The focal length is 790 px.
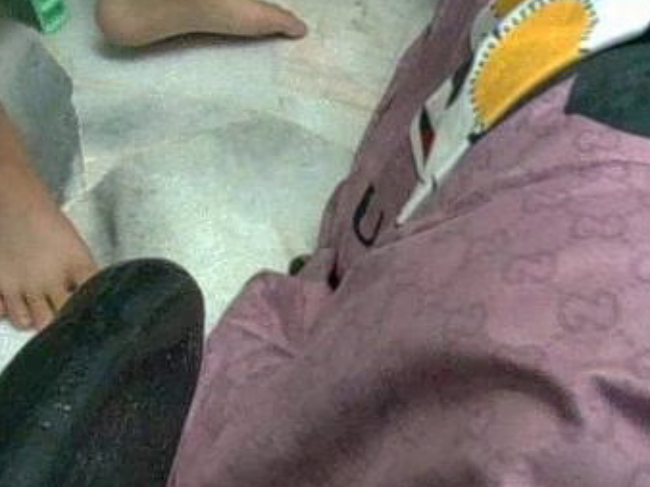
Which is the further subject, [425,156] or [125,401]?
[425,156]

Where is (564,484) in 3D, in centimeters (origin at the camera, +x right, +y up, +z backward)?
(5.5, -5.5, -17.3)

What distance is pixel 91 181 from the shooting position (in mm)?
805

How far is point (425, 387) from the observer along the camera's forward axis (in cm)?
21.9

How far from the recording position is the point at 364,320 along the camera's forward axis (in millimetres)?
263

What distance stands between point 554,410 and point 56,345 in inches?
5.32

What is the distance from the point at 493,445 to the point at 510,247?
0.061 meters

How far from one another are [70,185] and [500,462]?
0.689 m

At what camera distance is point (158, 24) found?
86.5cm

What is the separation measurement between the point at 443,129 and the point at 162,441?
32.0 cm

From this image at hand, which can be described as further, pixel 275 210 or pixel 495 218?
pixel 275 210

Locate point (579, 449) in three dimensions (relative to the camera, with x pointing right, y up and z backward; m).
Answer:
(0.059, -0.048, -0.175)

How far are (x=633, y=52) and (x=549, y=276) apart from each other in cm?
13.4

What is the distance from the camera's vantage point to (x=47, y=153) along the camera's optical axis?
0.812 m

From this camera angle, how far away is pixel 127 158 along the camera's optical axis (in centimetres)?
82.7

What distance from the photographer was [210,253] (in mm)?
766

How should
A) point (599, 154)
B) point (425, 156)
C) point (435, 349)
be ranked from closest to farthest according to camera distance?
point (435, 349)
point (599, 154)
point (425, 156)

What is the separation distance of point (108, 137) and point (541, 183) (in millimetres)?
671

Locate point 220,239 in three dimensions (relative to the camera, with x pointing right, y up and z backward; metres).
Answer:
(-0.101, 0.003, -0.777)

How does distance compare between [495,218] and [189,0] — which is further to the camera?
[189,0]

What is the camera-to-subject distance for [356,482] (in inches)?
9.53

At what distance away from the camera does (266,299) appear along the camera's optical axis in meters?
0.616

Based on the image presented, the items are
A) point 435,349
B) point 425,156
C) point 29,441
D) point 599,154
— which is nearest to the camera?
point 29,441
